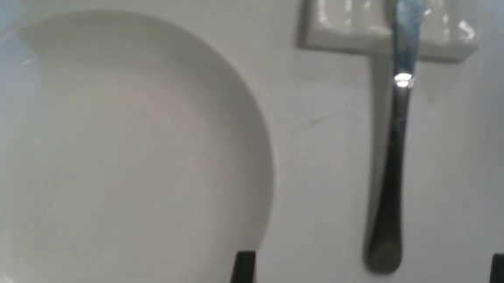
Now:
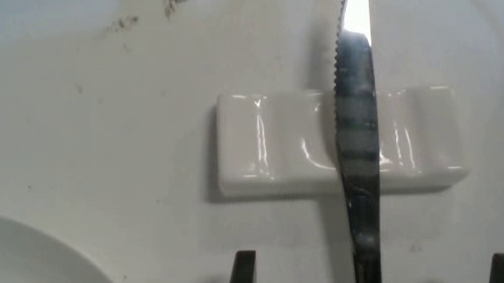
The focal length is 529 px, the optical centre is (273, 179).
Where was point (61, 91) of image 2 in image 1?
out of view
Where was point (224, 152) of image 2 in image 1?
[315, 9]
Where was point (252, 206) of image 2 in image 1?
[325, 55]
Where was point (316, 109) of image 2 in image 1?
out of view
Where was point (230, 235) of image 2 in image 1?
[308, 72]
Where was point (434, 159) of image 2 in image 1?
[456, 35]
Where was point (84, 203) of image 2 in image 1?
[212, 35]
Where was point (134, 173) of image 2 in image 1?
[247, 20]
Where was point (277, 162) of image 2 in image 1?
[350, 22]
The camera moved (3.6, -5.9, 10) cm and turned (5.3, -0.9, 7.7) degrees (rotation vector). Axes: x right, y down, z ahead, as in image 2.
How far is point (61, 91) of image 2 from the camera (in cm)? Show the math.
Same point in image 1: out of view, so can't triangulate
Estimated depth ≈ 22.2 cm
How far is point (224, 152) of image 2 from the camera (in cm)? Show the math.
Same point in image 1: (315, 9)
Lens distortion: small
With the camera's turn undone = (315, 9) rotated by (-5.3, 0.9, -7.7) degrees = (303, 57)
Disparity in y = 57 - 152 = -95 px
Pixels from centre = 57 - 179 = -122 px
Depth = (focal length · move down - pixels from centre · move ahead) / disparity = (529 · (-5.9) - (-122) · 10) / (-95) = (-3121.1 - (-1220)) / (-95) = -1901.1 / (-95) = 20.0 cm
